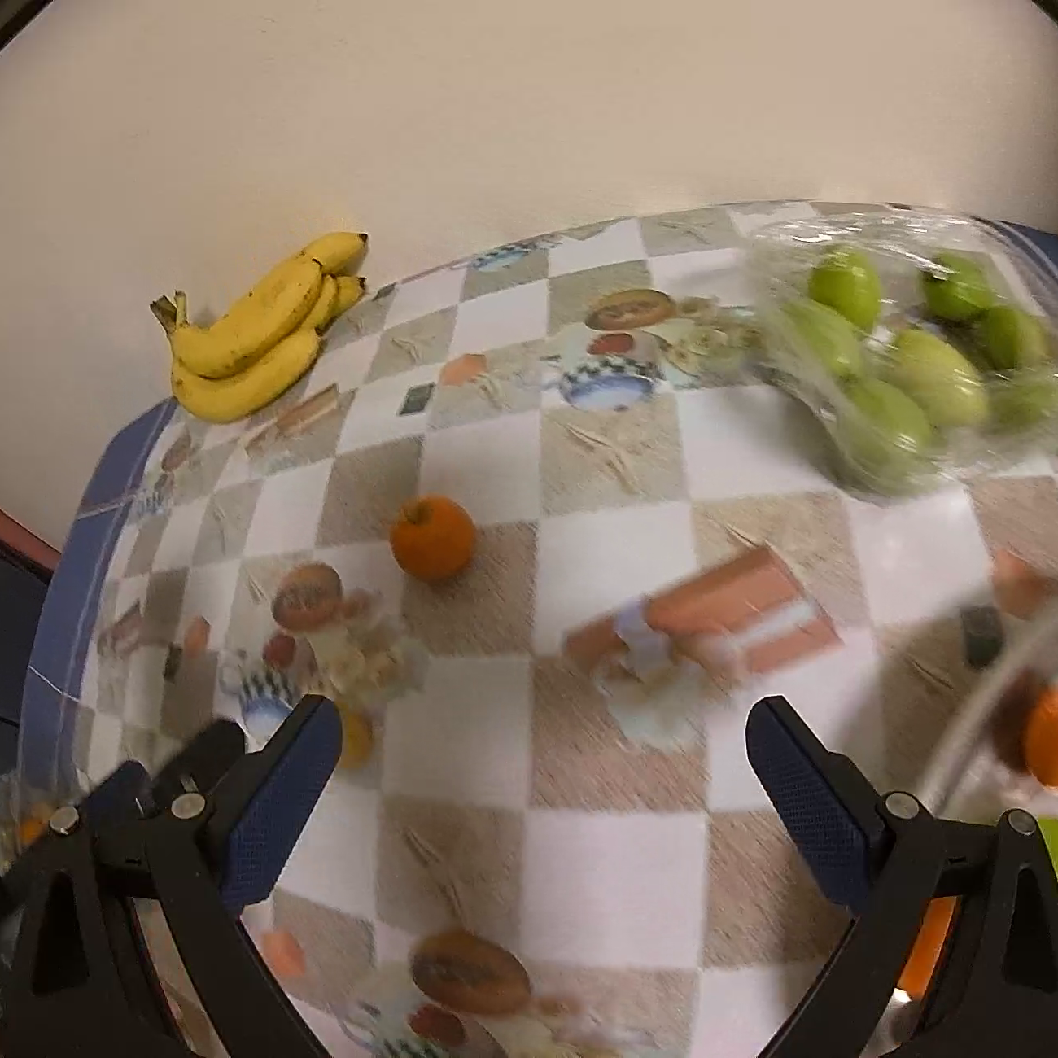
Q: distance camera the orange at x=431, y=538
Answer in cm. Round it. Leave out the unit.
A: 20
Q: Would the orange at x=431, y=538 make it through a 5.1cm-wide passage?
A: Yes.
